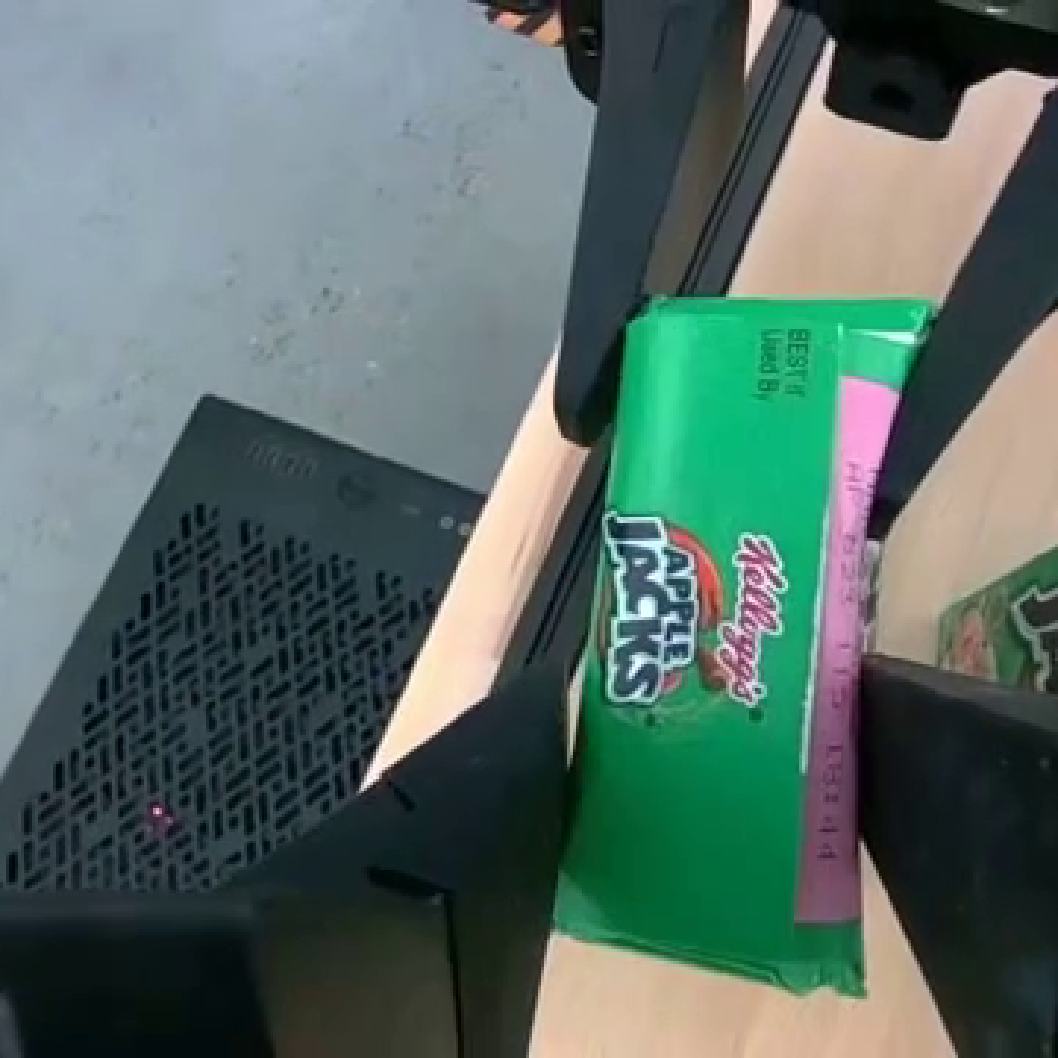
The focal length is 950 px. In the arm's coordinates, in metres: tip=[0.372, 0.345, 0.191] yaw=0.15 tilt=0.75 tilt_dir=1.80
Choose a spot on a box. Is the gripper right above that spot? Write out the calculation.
Box: pixel (727, 636)
Where the gripper would land: (700, 704)
Gap right in the image ≈ 0.003 m
Gap up in the image ≈ 0.004 m
Image right, in the arm's axes = (cos(yaw), sin(yaw)) = (cos(0.15), sin(0.15)) = (0.989, 0.149)
Image up, in the arm's axes = (-sin(yaw), cos(yaw)) = (-0.149, 0.989)
Move = gap right · image right + gap up · image up = 0.003 · (0.989, 0.149) + 0.004 · (-0.149, 0.989) = (0.002, 0.004) m
New position = tip + move = (0.372, 0.345) + (0.002, 0.004) = (0.374, 0.349) m
Length of the move = √(0.002² + 0.004²) = 0.004 m
Lined up (within 0.02 m)? 0.004 < 0.02, so yes
